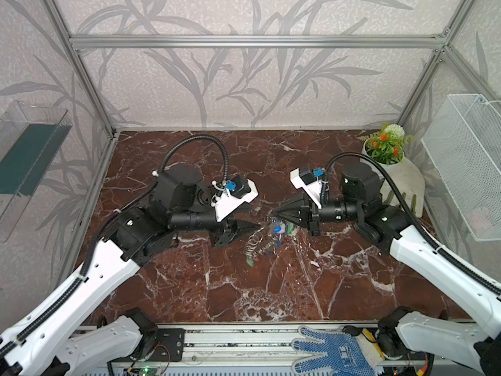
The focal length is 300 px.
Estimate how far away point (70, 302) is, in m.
0.41
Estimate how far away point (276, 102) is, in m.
1.19
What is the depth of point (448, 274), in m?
0.47
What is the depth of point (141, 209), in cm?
51.9
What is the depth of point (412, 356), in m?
0.72
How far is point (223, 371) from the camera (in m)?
0.72
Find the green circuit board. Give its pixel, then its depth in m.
(148, 371), 0.717 m
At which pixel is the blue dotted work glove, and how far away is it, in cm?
(357, 358), 71.8 cm
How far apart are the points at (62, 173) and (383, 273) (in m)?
1.03
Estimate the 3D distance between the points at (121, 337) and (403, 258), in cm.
55.4
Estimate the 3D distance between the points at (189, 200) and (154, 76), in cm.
71.1
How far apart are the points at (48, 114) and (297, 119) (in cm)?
88.4
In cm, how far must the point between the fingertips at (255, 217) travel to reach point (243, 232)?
4.6
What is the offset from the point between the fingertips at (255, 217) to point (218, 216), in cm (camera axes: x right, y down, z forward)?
-7.3, -1.6, -6.9
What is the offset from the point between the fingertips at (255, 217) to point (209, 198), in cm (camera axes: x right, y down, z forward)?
-9.3, -4.2, -2.3
